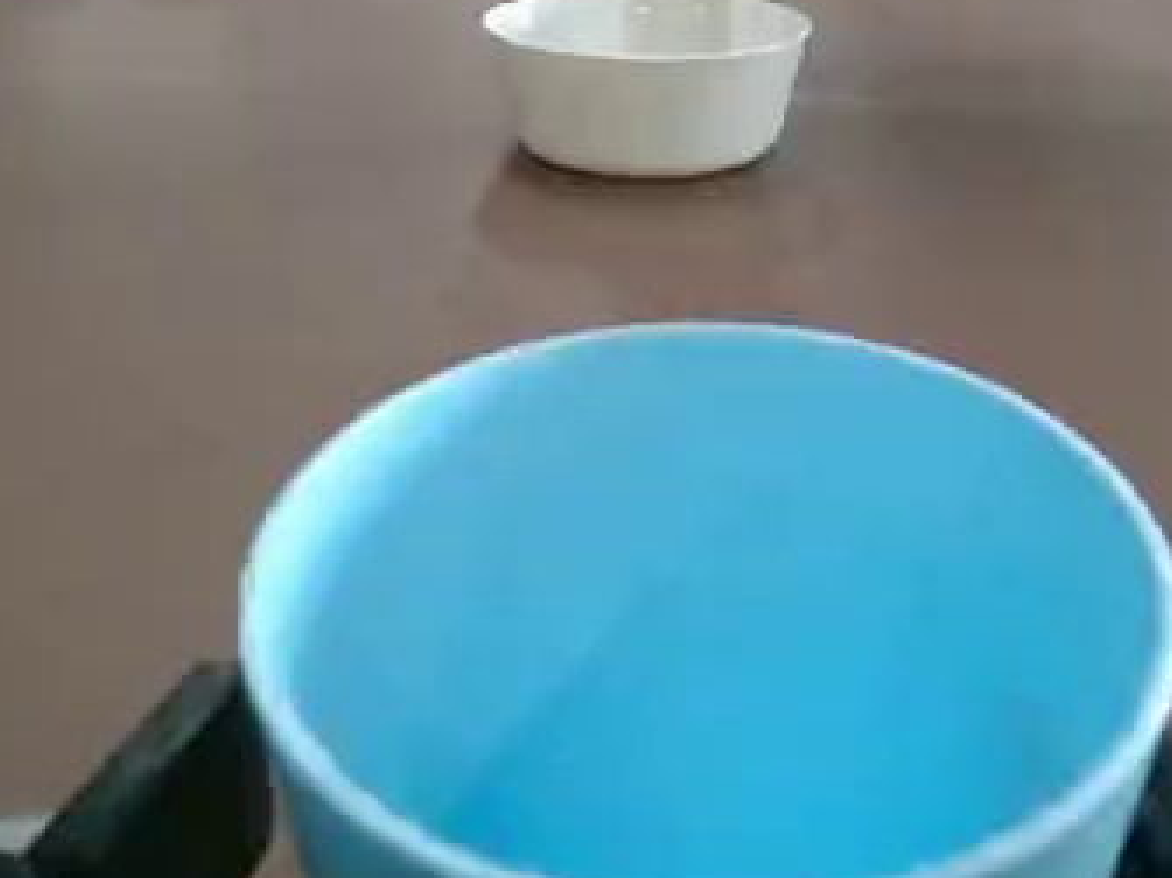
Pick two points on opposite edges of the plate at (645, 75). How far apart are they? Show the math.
True size ≈ 9.8 cm
Edges: (512, 83), (795, 83)
Size in pixels = 795 - 512 = 283 px
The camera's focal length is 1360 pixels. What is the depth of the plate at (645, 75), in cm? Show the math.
Depth = focal length × true size / size in pixels = 1360 × 9.8 / 283 = 47.1 cm
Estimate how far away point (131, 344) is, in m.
0.335
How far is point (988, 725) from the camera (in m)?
0.139
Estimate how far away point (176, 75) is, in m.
0.587
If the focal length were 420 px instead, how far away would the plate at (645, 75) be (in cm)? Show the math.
Depth = focal length × true size / size in pixels = 420 × 9.8 / 283 = 14.5 cm
